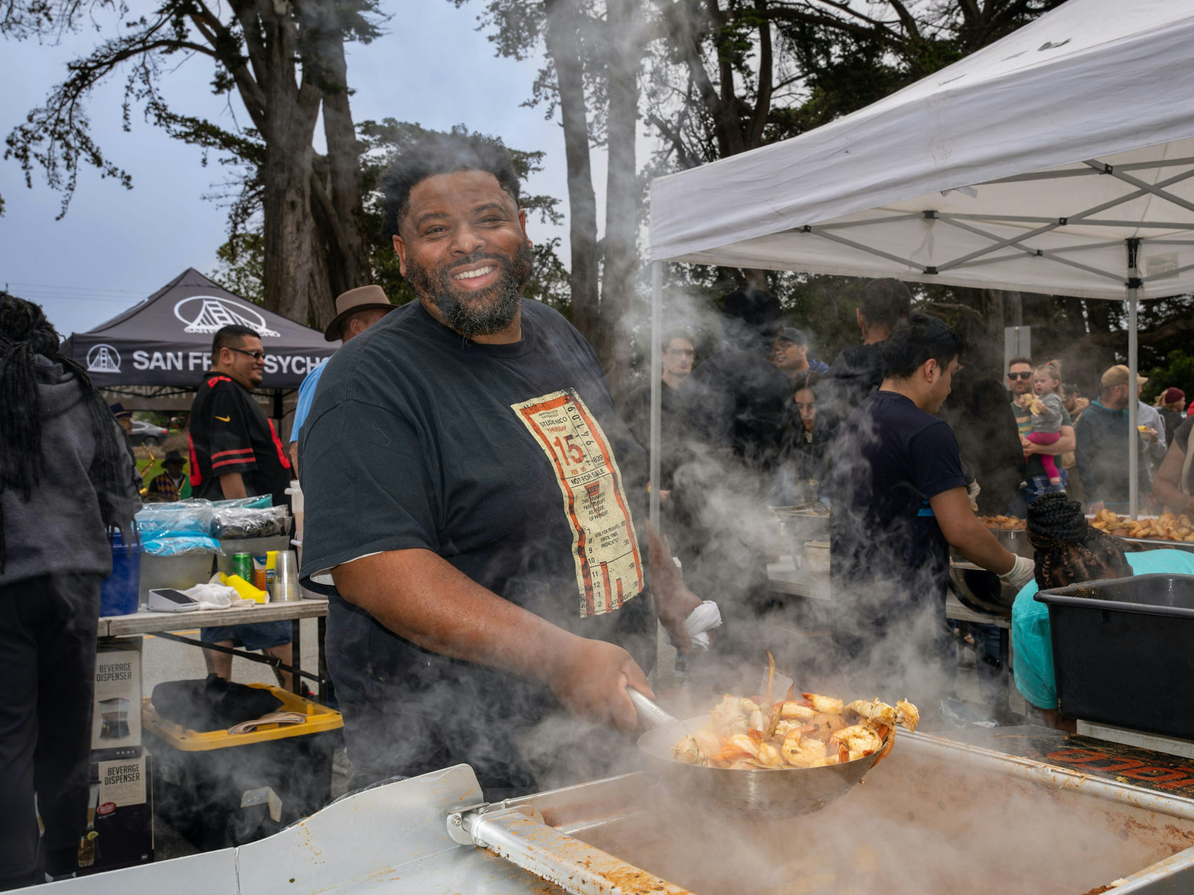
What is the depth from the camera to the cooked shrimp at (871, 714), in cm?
133.0
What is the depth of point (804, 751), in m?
1.199
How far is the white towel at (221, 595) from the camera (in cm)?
346.9
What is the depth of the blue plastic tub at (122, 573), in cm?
328.1
